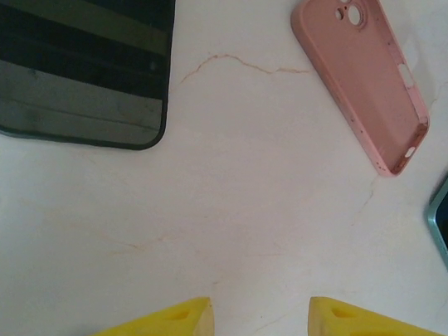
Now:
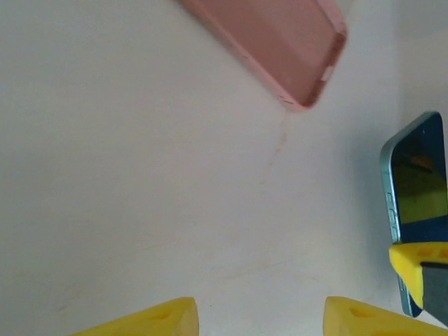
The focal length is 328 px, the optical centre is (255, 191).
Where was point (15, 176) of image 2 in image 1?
[214, 183]
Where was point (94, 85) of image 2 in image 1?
[269, 132]
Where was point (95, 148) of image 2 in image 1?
[260, 174]
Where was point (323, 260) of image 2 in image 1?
[382, 300]
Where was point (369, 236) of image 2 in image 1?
[418, 289]
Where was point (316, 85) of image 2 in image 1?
[400, 160]
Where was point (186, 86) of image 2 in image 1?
[319, 144]
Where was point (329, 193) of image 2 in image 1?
[395, 245]
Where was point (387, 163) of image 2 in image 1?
moved
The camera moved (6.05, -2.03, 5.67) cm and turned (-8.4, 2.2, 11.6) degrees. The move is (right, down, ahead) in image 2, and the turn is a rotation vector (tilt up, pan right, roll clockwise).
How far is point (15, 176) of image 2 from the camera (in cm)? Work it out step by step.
Same point in image 1: (214, 183)
Lens distortion: small
Corrected for the turn = (214, 183) rotated by (8.4, -2.2, -11.6) degrees = (195, 144)
Disparity in x = 195 - 15 = 180 px
Pixels from centre = 195 - 255 = -60 px
Depth = (focal length * move right - pixels from centre * move ahead) / disparity = (328 * 6.05 - (-60) * 5.67) / 180 = (1984.4 - (-340.2)) / 180 = 2324.6 / 180 = 12.9 cm
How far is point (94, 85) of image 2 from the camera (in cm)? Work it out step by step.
Same point in image 1: (269, 132)
Lens distortion: small
Corrected for the turn = (269, 132) rotated by (8.4, -2.2, -11.6) degrees = (239, 81)
Disparity in x = 239 - 94 = 145 px
Pixels from centre = 239 - 255 = -16 px
Depth = (focal length * move right - pixels from centre * move ahead) / disparity = (328 * 6.05 - (-16) * 5.67) / 145 = (1984.4 - (-90.72)) / 145 = 2075.12 / 145 = 14.3 cm
